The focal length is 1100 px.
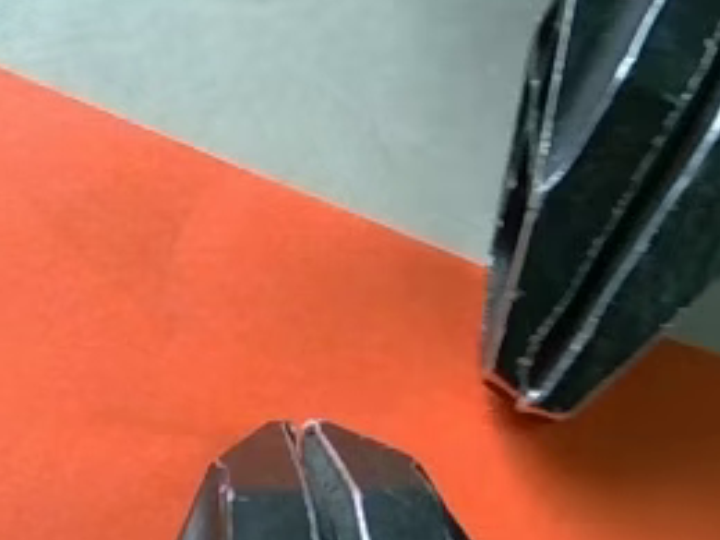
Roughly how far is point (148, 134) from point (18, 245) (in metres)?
0.021

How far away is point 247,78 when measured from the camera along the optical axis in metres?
0.131

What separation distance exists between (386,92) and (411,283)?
0.091 feet

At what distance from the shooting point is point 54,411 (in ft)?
0.325

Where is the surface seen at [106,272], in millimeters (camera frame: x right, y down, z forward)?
(-26, 0, 110)

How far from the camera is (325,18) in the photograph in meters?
0.139

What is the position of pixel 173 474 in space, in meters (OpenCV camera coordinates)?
(-0.017, 0.019, 0.098)

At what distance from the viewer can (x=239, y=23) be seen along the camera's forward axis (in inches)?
5.37

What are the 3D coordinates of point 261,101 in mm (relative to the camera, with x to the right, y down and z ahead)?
(-12, -19, 129)

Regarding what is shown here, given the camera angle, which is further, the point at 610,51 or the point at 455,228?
the point at 455,228

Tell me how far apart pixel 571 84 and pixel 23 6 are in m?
0.069

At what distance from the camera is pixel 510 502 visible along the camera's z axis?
0.343 feet

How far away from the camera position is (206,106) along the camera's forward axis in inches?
4.99

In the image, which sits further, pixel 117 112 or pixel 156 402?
pixel 117 112

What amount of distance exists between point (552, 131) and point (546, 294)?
0.047ft

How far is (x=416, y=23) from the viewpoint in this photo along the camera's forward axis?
0.465 feet

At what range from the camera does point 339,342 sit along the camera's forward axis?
0.111m

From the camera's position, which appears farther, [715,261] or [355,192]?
[355,192]

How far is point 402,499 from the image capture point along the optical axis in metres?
0.074

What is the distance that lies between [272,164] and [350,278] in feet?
0.056

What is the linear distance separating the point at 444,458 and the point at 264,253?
29 millimetres
